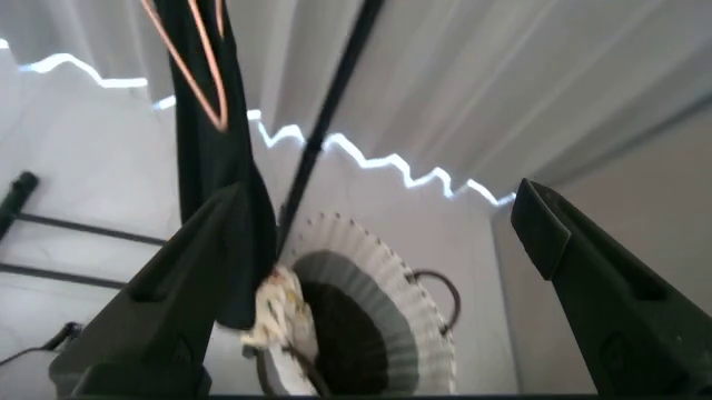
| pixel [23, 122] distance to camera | 42 inches. |
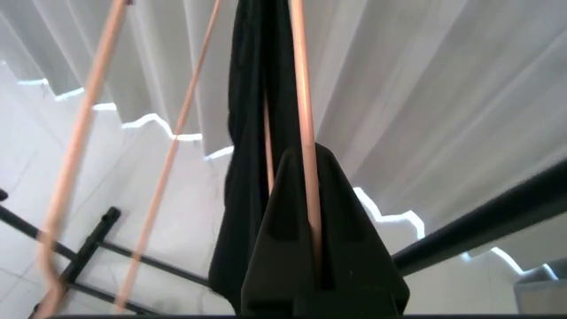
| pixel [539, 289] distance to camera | 42 inches. |
